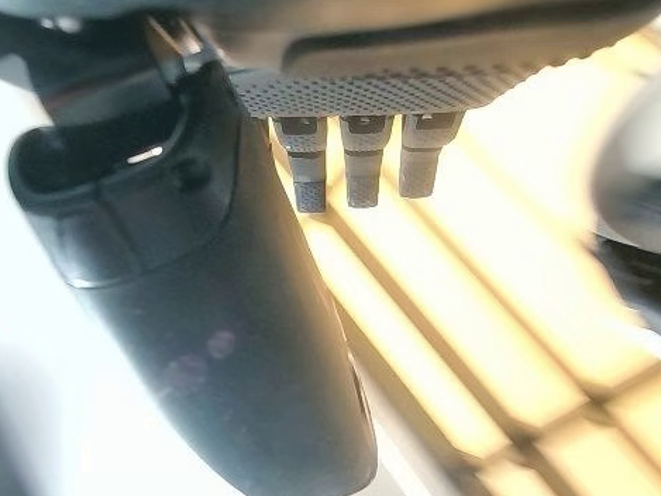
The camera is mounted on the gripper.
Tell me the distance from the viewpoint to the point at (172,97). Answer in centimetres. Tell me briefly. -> Close to 5.3 cm.
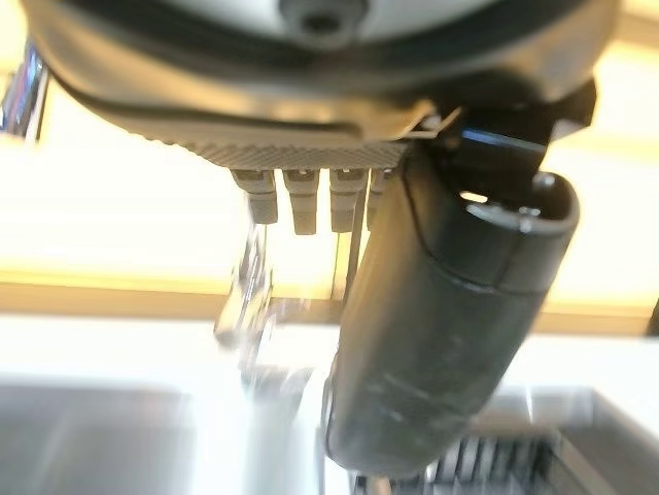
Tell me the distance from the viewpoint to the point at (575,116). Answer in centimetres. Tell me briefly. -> Close to 5.0 cm.
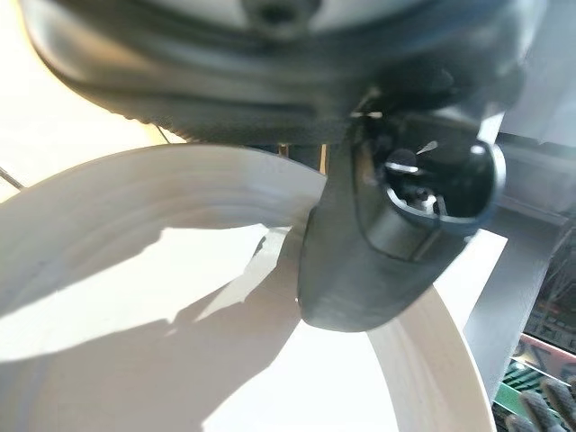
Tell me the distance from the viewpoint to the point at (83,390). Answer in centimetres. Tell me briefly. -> Close to 8.3 cm.
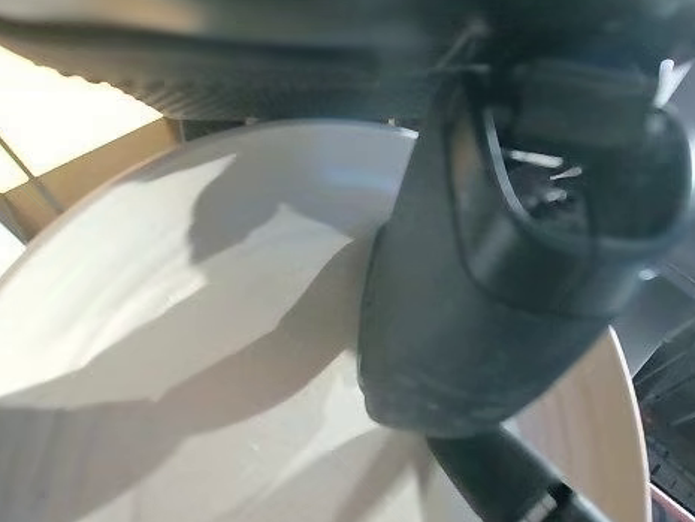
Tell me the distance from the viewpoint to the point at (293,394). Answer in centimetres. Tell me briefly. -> Close to 11.7 cm.
